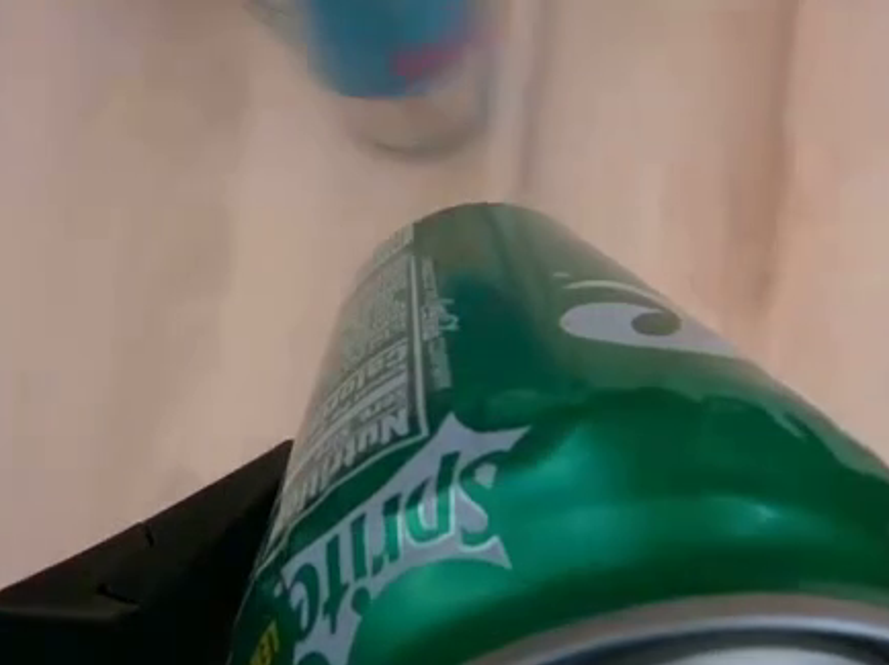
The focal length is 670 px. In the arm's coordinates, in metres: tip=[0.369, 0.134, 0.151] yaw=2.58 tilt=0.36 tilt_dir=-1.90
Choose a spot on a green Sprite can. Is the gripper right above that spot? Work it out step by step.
Green Sprite can: pixel (590, 533)
Where the gripper would land: (529, 462)
Offset right in the picture ≈ 0.004 m
Offset up in the picture ≈ 0.005 m, after correcting for the viewing angle (in raw pixels, the point is below the landing spot)
Picture right, in the arm's axes = (cos(yaw), sin(yaw)) = (cos(2.58), sin(2.58)) = (-0.846, 0.533)
Picture up, in the arm's axes = (-sin(yaw), cos(yaw)) = (-0.533, -0.846)
Move = offset right × picture right + offset up × picture up = 0.004 × (-0.846, 0.533) + 0.005 × (-0.533, -0.846) = (-0.006, -0.002) m
New position = tip + move = (0.369, 0.134) + (-0.006, -0.002) = (0.363, 0.132) m
Length of the move = √((-0.006)² + (-0.002)²) = 0.006 m
Lined up (within 0.02 m)? 0.006 < 0.02, so yes
